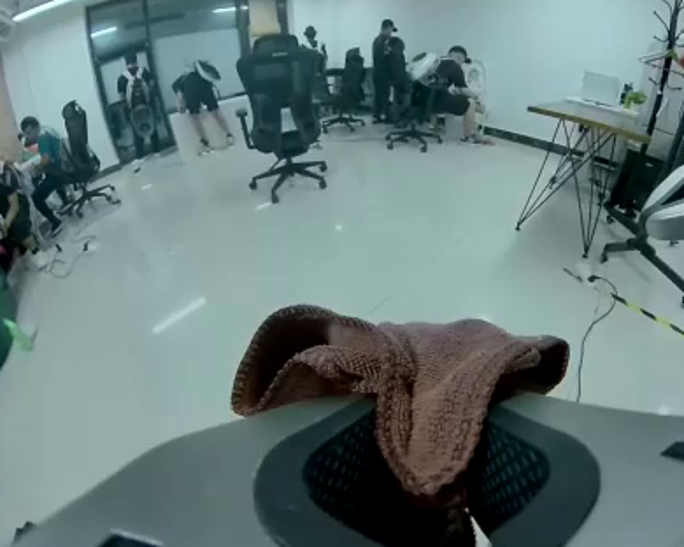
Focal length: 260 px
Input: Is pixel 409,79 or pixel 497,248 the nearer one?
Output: pixel 497,248
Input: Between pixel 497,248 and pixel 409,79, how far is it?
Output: around 2.06 m
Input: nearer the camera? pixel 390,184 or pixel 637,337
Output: pixel 637,337
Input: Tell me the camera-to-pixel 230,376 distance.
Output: around 1.01 m
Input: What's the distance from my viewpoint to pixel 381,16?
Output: around 3.13 m
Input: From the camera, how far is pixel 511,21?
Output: around 1.84 m
